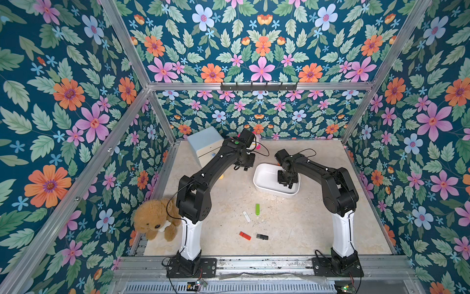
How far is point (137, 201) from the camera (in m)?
0.908
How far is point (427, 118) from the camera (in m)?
0.693
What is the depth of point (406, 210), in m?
0.789
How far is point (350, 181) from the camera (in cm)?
58.0
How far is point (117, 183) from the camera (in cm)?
77.6
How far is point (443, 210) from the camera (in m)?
0.641
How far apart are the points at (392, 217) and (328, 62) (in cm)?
80.8
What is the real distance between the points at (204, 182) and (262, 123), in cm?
73.7
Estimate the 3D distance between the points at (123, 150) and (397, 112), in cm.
126.5
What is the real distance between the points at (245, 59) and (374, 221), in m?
1.016
